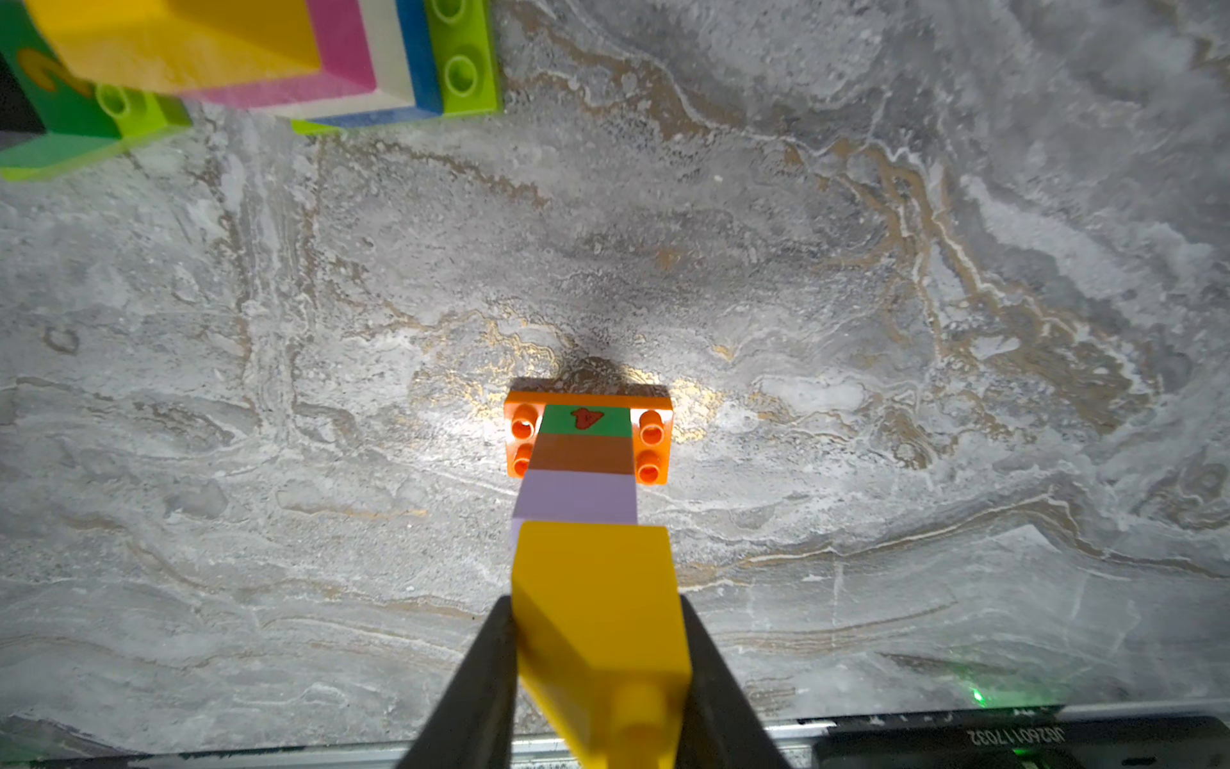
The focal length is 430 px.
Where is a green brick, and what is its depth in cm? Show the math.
Location: (612, 425)
Endpoints: (542, 418), (631, 423)
Size in the image = √((631 - 542)² + (423 - 418)²) = 89 px
Actual size ≈ 3.0 cm
Depth = focal length × actual size / size in the image = 430 × 3.0 / 89 = 14.5 cm
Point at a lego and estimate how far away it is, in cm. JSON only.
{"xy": [604, 663], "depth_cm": 7.1}
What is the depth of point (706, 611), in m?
0.21
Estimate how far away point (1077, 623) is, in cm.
19.9
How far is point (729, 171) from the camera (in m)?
0.14
